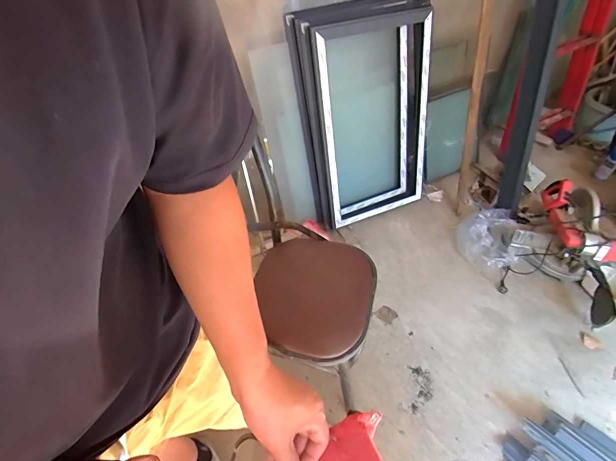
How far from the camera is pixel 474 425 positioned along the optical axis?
1.191m

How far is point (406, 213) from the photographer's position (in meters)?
1.788

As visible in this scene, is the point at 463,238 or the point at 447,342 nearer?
the point at 447,342

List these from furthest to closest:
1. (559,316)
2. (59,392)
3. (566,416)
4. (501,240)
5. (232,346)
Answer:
1. (501,240)
2. (559,316)
3. (566,416)
4. (232,346)
5. (59,392)

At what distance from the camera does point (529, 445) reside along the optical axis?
112.8cm

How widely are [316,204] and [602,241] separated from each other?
1180 mm

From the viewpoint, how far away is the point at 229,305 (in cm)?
38.4

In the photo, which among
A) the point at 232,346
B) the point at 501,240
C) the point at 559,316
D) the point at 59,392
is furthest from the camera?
the point at 501,240

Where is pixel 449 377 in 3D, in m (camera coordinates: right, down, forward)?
(0.546, 0.565, 1.307)

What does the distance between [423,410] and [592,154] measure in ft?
6.122

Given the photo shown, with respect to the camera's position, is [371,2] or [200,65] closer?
[200,65]

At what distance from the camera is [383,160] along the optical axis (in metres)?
1.770

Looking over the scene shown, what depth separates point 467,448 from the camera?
1.144 m

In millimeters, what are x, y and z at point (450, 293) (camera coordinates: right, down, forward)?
(641, 282, 1525)

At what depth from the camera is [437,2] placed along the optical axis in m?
1.887

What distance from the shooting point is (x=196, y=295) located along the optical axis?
385 mm

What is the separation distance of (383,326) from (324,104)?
0.954 metres

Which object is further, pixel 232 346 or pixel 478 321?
pixel 478 321

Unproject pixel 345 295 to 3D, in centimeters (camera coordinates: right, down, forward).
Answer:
(11.6, 20.1, 104.4)

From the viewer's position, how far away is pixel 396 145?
1.708m

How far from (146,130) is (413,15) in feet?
4.819

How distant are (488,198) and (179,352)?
1774 mm

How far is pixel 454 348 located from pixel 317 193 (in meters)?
0.912
